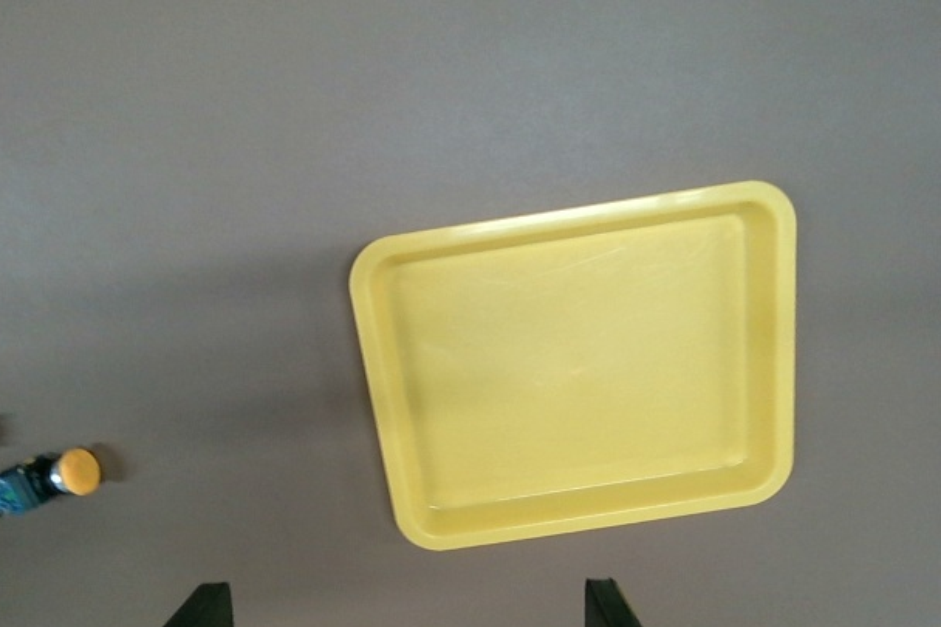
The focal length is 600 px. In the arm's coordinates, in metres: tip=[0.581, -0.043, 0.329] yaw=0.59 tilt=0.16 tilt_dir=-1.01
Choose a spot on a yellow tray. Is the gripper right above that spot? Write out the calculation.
Yellow tray: at (581, 367)
Going straight down, the gripper lands at: (432, 336)
Offset right in the picture ≈ 0.122 m
Offset up in the picture ≈ -0.028 m
Picture right, in the arm's axes = (cos(yaw), sin(yaw)) = (cos(0.59), sin(0.59)) = (0.831, 0.556)
Picture up, in the arm's axes = (-sin(yaw), cos(yaw)) = (-0.556, 0.831)
Move = offset right × picture right + offset up × picture up = 0.122 × (0.831, 0.556) + (-0.028) × (-0.556, 0.831) = (0.117, 0.045) m
Target = tip + move = (0.581, -0.043) + (0.117, 0.045) = (0.698, 0.002) m
Length of the move = √(0.117² + 0.045²) = 0.125 m
Lined up (within 0.02 m)? 0.125 ≥ 0.02, so no
